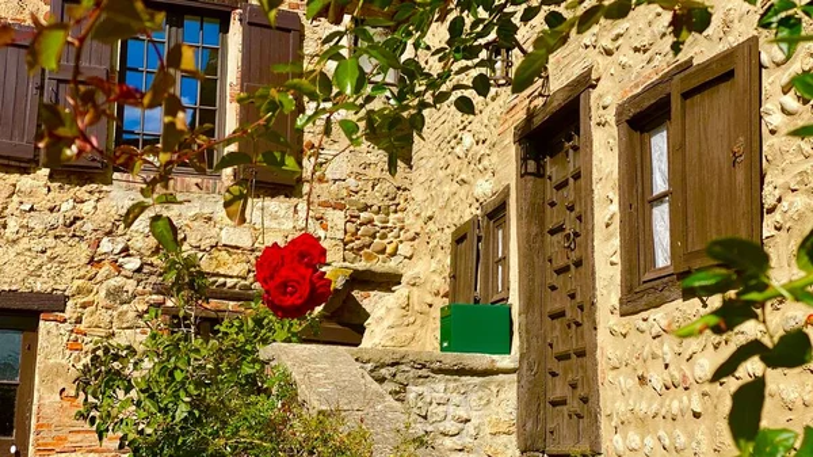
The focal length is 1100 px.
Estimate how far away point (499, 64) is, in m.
7.08
